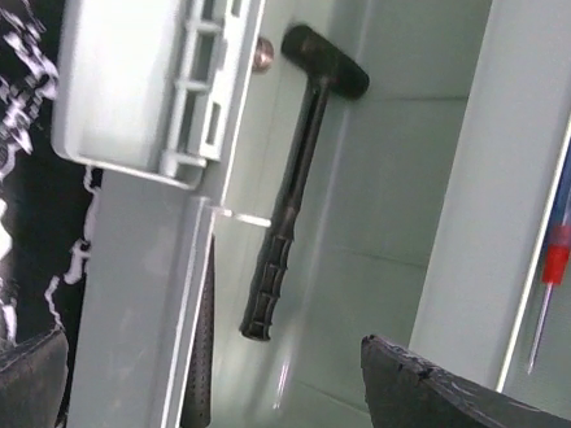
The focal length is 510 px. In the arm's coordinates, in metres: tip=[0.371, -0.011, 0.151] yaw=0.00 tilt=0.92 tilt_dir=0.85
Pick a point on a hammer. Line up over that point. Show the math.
Hammer: at (288, 208)
Spot straight below the gripper: (29, 265)
Error right in the image ≈ 0.167 m
Error up in the image ≈ 0.022 m
Image right, in the arm's axes = (cos(yaw), sin(yaw)) = (cos(0.00), sin(0.00)) = (1.000, 0.000)
Image up, in the arm's axes = (-sin(yaw), cos(yaw)) = (0.000, 1.000)
Move = error right × image right + error up × image up = 0.167 × (1.000, 0.000) + 0.022 × (0.000, 1.000) = (0.167, 0.022) m
Goal = tip + move = (0.371, -0.011) + (0.167, 0.022) = (0.538, 0.011) m
Length of the move = √(0.167² + 0.022²) = 0.168 m
Lined up already (within 0.02 m)? 0.168 ≥ 0.02, so no
